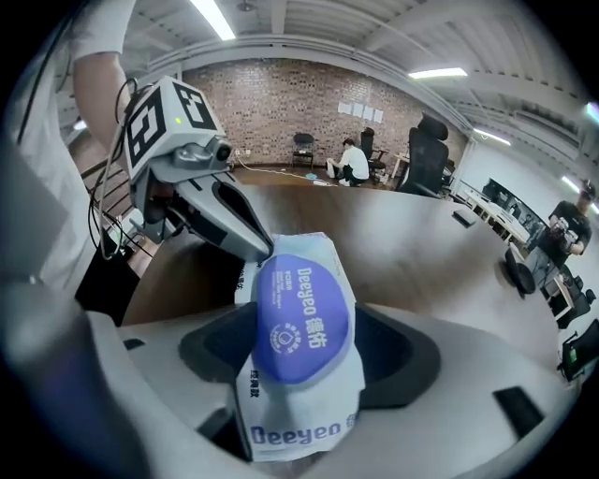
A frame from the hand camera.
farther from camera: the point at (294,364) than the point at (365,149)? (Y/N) N
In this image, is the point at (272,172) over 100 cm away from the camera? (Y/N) Y
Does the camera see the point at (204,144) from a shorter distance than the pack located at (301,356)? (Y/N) N
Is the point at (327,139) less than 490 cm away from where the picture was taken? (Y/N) Y
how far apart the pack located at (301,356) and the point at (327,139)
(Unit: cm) around 372 cm
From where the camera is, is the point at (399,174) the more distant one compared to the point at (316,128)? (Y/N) Y
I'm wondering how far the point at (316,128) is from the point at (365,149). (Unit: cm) around 118 cm
